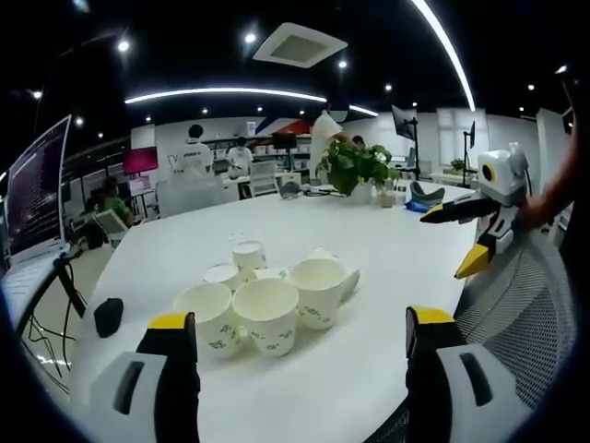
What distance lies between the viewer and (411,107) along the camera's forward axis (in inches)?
164.94

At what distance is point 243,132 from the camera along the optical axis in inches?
203.47

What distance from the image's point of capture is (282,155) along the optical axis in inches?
212.58

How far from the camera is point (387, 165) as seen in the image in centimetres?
79.5

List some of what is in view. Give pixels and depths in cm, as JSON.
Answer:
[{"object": "potted plant", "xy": [354, 168], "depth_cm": 79.7}, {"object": "white tabletop", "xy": [406, 249], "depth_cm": 43.7}, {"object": "paper cups", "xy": [267, 300], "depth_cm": 22.6}]

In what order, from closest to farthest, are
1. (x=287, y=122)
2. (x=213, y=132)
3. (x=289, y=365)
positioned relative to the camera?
(x=289, y=365) → (x=213, y=132) → (x=287, y=122)

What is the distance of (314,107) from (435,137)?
378.7cm

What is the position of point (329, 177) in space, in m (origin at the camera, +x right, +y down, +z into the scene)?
(0.146, -0.212, 0.933)

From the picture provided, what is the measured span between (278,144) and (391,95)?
3.40 m

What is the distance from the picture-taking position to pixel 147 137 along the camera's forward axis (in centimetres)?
333.3

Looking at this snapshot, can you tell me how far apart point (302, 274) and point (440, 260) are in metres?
0.34

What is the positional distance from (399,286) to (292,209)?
0.66 metres

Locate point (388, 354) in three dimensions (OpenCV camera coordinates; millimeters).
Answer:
(111, 166, 182)

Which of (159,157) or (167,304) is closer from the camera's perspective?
(167,304)

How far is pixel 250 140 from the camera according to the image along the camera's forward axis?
5194 millimetres

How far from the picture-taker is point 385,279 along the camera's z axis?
338 mm

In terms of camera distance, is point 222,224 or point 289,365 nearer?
point 289,365

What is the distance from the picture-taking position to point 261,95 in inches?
169.51
